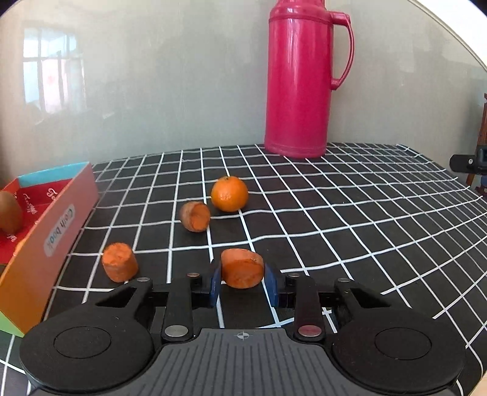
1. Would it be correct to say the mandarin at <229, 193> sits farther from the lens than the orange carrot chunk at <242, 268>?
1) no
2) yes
2
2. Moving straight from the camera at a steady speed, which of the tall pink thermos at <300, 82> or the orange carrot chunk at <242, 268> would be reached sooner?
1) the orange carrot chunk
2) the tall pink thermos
1
